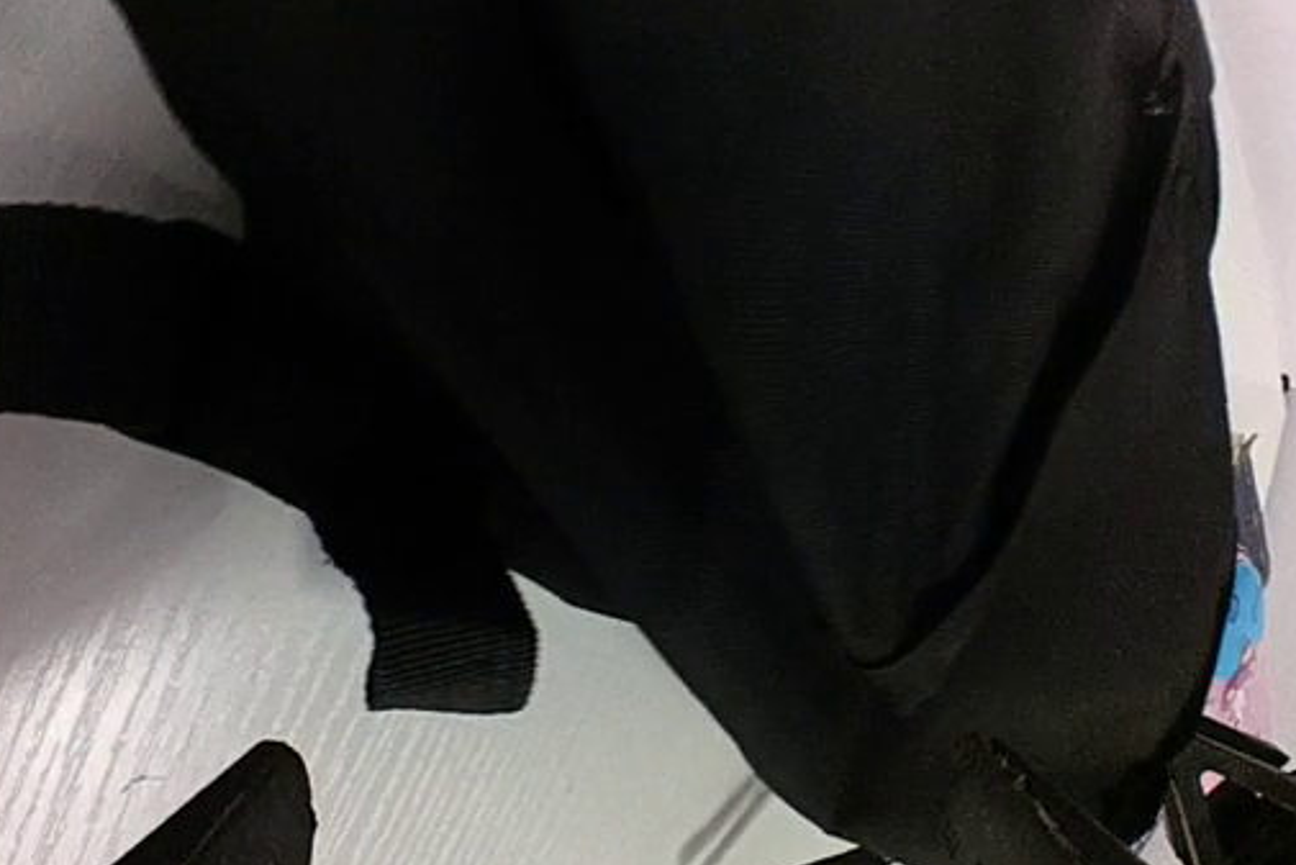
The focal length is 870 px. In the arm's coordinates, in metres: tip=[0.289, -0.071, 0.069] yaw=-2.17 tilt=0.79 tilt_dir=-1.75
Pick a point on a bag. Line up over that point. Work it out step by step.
Bag: at (817, 209)
Where the gripper would land: (400, 618)
Offset right in the image ≈ 0.088 m
Offset up in the image ≈ 0.066 m
Image right, in the arm's axes = (cos(yaw), sin(yaw)) = (cos(-2.17), sin(-2.17)) = (-0.564, -0.826)
Image up, in the arm's axes = (-sin(yaw), cos(yaw)) = (0.826, -0.564)
Move = offset right × image right + offset up × image up = 0.088 × (-0.564, -0.826) + 0.066 × (0.826, -0.564) = (0.005, -0.110) m
Goal = tip + move = (0.289, -0.071) + (0.005, -0.110) = (0.294, -0.181) m
Distance to move = √(0.005² + (-0.110)²) = 0.110 m
Lined up to begin with (within 0.02 m)? 0.110 ≥ 0.02, so no
